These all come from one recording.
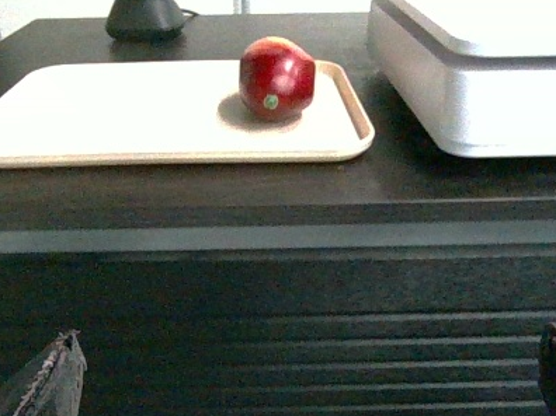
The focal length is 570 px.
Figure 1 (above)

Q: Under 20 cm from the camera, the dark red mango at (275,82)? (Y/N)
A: N
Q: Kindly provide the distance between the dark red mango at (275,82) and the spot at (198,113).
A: 8.2 cm
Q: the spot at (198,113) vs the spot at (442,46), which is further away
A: the spot at (198,113)
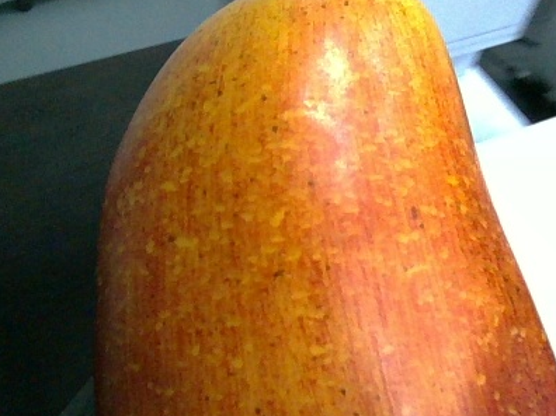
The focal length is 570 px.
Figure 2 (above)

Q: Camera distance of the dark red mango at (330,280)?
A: 5.9 cm
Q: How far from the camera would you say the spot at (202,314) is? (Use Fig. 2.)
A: 6.0 cm
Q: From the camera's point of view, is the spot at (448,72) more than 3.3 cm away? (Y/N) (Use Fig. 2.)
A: Y
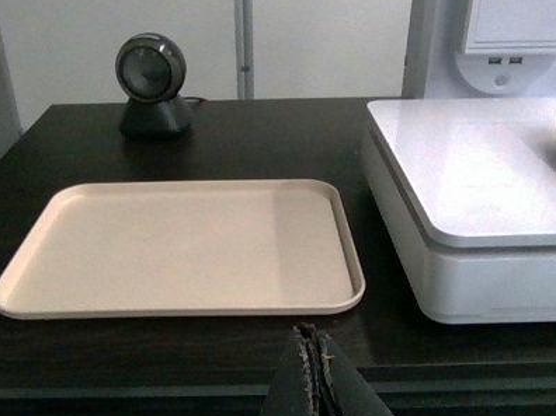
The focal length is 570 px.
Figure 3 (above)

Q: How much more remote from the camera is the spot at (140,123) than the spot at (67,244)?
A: 22.0 cm
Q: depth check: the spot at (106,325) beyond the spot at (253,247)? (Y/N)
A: N
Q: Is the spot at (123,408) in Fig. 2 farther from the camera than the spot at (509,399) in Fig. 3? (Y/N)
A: N
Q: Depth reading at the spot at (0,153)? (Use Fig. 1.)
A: 38.4 cm
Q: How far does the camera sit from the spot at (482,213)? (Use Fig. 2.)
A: 7.0 cm
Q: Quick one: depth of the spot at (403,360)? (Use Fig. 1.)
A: 39.5 cm
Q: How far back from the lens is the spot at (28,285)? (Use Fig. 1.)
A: 36.0 cm
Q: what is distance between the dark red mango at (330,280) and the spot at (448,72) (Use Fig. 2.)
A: 3.8 cm
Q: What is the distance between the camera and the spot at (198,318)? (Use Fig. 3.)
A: 43.7 cm
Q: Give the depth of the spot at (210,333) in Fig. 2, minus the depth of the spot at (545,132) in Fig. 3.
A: -47.3 cm
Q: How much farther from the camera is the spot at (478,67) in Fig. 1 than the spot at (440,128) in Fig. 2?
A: 26.6 cm
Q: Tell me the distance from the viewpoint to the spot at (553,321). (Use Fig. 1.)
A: 38.3 cm
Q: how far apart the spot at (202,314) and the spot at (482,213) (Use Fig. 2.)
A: 3.6 cm
